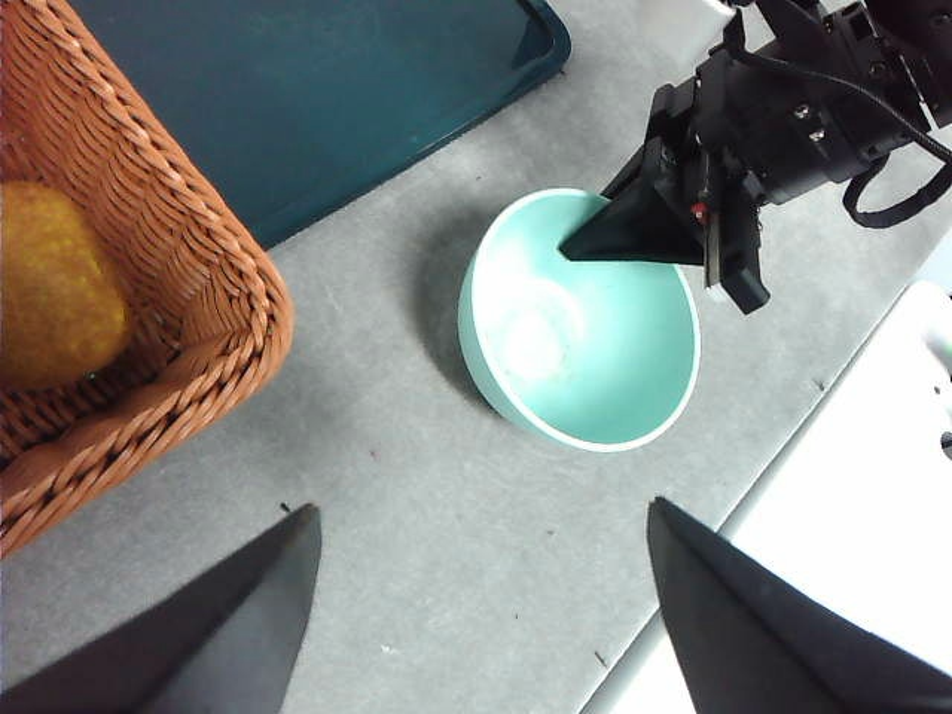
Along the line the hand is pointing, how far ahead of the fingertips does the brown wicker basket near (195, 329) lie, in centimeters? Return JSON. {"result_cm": 14.5}
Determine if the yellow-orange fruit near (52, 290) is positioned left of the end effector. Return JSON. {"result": true}
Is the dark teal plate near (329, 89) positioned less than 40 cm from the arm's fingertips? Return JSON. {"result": true}
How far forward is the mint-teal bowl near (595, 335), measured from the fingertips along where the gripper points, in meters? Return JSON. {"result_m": 0.241}
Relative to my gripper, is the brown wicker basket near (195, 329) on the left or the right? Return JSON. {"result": "left"}
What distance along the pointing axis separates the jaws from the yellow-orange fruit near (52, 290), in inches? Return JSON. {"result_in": 4.3}
